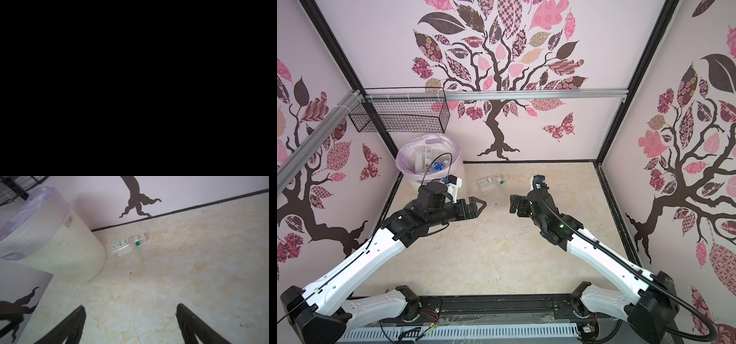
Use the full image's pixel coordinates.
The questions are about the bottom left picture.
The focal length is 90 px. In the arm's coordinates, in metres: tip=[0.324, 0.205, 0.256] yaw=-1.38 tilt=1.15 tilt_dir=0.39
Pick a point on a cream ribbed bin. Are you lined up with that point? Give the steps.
Cream ribbed bin: pixel (65, 251)
Going straight down, the gripper lands at: (162, 322)
Gap right in the picture: about -0.247 m
Gap up in the picture: about 0.178 m
Picture right, in the arm's axes = (cos(yaw), sin(yaw)) = (cos(-1.38), sin(-1.38)) = (0.190, -0.982)
Picture up, in the arm's axes = (-sin(yaw), cos(yaw)) = (0.982, 0.190)
Move = gap right * picture right + gap up * picture up = -0.247 * (0.190, -0.982) + 0.178 * (0.982, 0.190) = (0.128, 0.276) m
New position = tip + move = (0.324, 0.205) + (0.128, 0.276) = (0.452, 0.481) m
Length of the move = sqrt(0.128^2 + 0.276^2) = 0.304 m
Lined up (within 0.02 m)? 0.304 >= 0.02, so no
